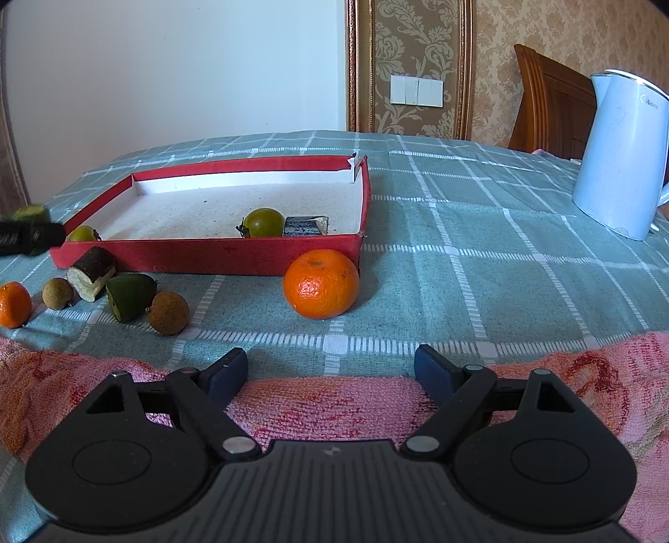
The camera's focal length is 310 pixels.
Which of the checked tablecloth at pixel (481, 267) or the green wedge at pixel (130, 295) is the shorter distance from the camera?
The green wedge, I think.
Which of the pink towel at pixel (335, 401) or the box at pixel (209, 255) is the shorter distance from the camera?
The pink towel, I think.
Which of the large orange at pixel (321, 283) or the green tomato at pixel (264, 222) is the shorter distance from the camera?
The large orange, I think.
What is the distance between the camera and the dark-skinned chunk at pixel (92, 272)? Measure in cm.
Estimated at 19.4 cm.
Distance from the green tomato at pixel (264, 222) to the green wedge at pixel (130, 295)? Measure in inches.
About 4.5 in apart.
